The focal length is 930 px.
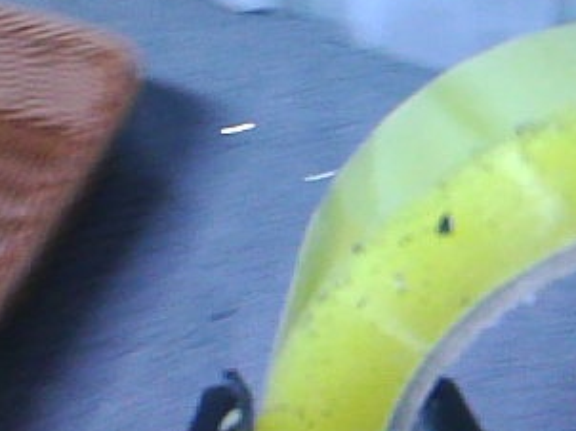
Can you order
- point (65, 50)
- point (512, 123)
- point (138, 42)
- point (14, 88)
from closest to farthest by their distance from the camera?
point (512, 123), point (65, 50), point (14, 88), point (138, 42)

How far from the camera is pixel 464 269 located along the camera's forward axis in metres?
0.08

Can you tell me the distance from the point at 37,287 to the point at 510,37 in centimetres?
26.9

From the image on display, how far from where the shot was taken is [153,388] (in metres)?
0.43

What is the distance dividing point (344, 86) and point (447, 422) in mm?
449

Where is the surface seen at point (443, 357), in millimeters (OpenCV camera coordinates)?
(14, 13, 84)

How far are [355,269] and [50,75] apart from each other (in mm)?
435

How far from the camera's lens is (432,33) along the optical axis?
1.614 ft

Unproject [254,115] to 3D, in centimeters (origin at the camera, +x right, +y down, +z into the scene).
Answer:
(-1.9, -5.6, 52.1)

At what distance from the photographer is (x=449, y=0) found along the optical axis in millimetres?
460

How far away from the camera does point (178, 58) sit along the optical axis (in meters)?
0.55

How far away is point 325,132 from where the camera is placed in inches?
20.02

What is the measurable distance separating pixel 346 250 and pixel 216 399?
0.079 ft

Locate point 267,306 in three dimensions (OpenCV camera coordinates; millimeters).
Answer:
(-10, 44, 452)

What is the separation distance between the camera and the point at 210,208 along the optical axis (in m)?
0.49

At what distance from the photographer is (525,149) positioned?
3.03 inches

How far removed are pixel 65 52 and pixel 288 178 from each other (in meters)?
0.13

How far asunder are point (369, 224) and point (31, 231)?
0.35 metres

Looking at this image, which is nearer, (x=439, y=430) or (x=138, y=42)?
(x=439, y=430)

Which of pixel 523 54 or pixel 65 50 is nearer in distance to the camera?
pixel 523 54

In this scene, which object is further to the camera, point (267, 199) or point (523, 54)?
point (267, 199)

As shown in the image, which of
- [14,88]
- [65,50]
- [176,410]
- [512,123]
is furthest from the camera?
[14,88]

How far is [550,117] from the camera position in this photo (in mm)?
77
